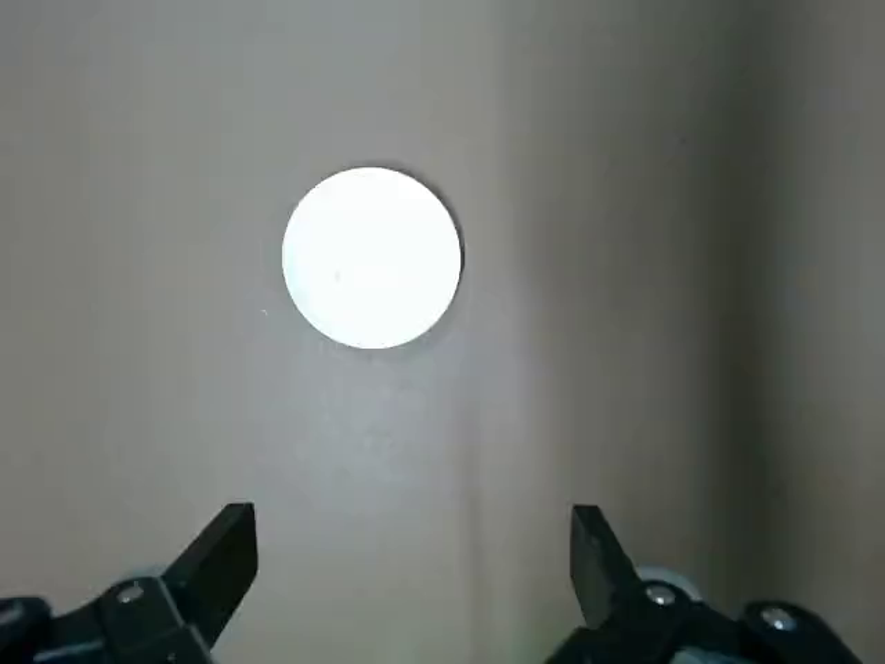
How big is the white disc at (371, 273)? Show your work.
Physical size ~ 18.6 cm
Opposite edges: (371, 168), (371, 347)
Apparent size = 347 - 168 = 179 px
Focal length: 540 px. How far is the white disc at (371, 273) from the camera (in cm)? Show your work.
Distance = focal length * physical size / apparent size = 540 * 18.6 / 179 = 56.1 cm
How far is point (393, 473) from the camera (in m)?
0.609
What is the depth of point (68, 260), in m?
0.584
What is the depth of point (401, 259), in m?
0.569
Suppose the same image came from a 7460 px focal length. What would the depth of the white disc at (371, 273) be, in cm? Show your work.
Distance = focal length * physical size / apparent size = 7460 * 18.6 / 179 = 775.2 cm
